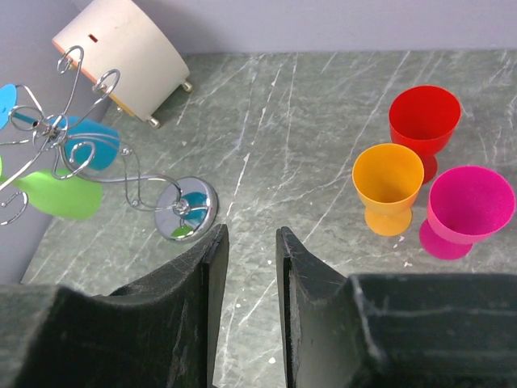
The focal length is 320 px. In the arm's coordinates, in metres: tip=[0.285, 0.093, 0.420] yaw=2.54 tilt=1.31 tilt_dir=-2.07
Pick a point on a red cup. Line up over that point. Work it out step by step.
Red cup: at (426, 112)
Spot straight below the gripper: (354, 299)
Offset right in the image ≈ 0.138 m
Offset up in the image ≈ 0.234 m
Image right, in the arm's axes = (cos(yaw), sin(yaw)) = (cos(2.54), sin(2.54)) = (-0.824, 0.566)
Image up, in the arm's axes = (-sin(yaw), cos(yaw)) = (-0.566, -0.824)
Move = offset right · image right + offset up · image up = 0.138 · (-0.824, 0.566) + 0.234 · (-0.566, -0.824) = (-0.246, -0.115) m
Goal = tip + move = (0.285, 0.093) + (-0.246, -0.115) = (0.039, -0.022) m
Distance to move = √((-0.246)² + (-0.115)²) = 0.272 m
Lined up before moving (within 0.02 m)? 0.272 ≥ 0.02, so no
